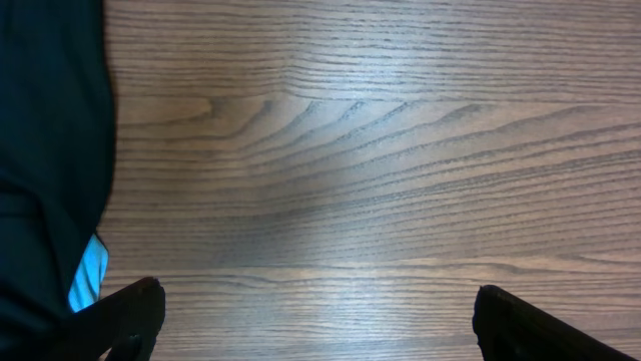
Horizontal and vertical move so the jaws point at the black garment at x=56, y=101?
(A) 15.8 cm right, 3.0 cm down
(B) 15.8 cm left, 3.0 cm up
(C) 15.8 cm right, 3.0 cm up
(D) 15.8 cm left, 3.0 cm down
B
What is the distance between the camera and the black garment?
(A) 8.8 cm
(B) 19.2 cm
B
